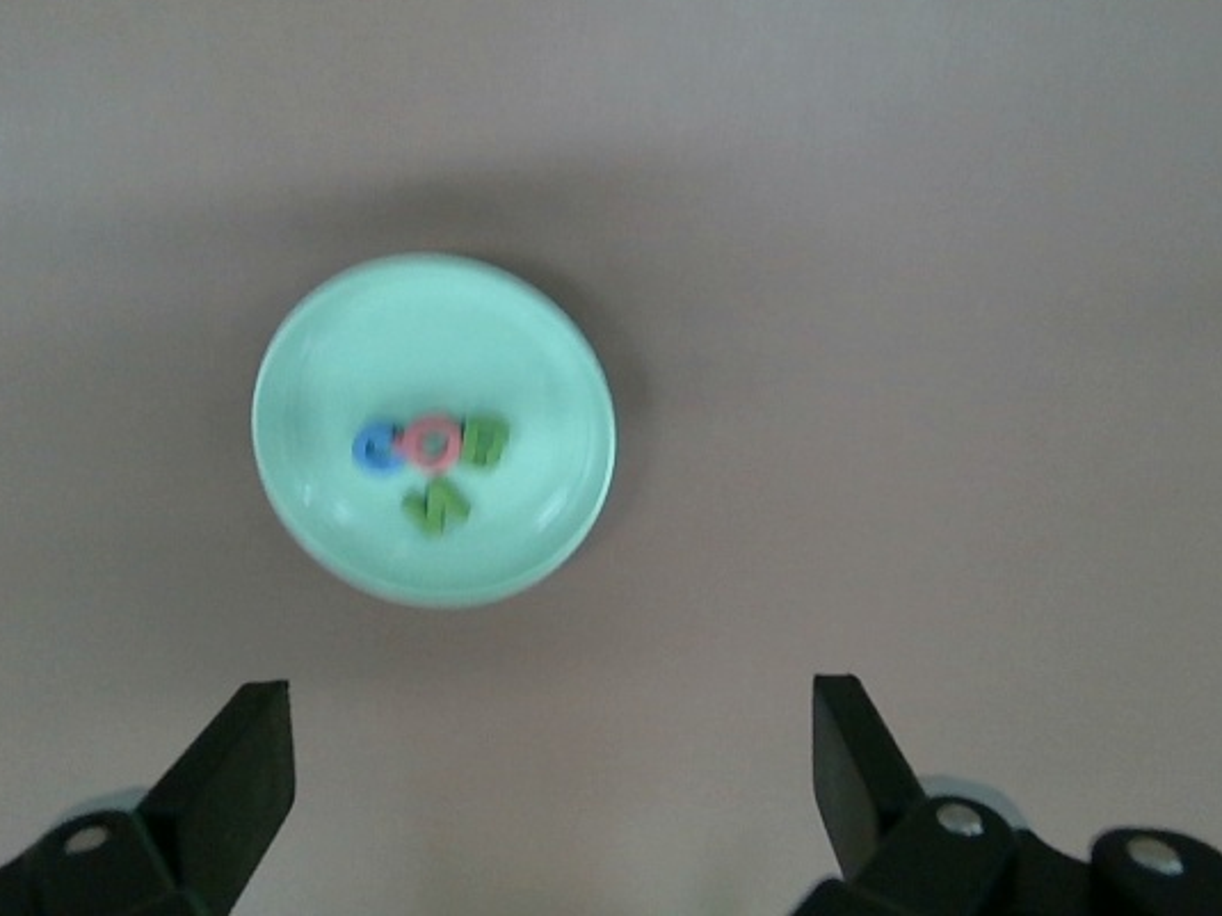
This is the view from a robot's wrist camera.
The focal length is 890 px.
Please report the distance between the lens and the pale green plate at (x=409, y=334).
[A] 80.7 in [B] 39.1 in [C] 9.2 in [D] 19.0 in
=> D
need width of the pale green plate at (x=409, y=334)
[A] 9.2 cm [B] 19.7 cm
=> B
